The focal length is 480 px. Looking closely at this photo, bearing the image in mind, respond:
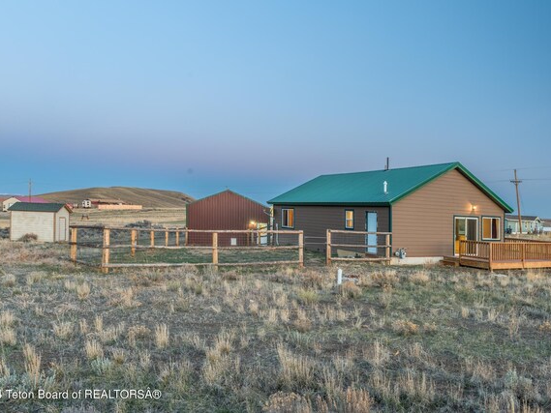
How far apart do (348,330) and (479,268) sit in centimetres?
1494

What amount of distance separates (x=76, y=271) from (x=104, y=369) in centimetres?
1189

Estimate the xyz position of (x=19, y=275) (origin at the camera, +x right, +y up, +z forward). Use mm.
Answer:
(-8638, -2326, 16368)

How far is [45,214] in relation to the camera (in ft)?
114

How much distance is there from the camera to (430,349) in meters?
8.15

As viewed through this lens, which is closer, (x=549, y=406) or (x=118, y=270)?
(x=549, y=406)

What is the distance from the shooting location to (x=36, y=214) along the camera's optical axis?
114 ft

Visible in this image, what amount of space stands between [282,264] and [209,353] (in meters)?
13.1

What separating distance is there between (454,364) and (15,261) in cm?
1854

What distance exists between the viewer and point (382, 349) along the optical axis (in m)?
7.80

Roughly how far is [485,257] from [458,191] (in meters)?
4.42

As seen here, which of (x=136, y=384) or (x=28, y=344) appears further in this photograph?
(x=28, y=344)

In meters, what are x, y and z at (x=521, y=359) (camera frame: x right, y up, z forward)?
(3.91, -2.43, 7.69)

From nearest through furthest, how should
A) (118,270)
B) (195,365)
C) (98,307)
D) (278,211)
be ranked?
(195,365) → (98,307) → (118,270) → (278,211)

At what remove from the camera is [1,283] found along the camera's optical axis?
561 inches

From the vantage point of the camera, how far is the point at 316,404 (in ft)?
19.0

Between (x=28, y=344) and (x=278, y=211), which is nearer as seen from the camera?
(x=28, y=344)

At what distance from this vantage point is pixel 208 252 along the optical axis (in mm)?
28144

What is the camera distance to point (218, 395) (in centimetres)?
613

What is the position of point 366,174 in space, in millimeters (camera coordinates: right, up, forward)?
(5819, 2037, 30932)

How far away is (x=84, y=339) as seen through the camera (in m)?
8.42

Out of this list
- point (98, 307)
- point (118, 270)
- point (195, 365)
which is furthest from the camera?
point (118, 270)

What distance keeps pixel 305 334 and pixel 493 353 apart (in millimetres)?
3240
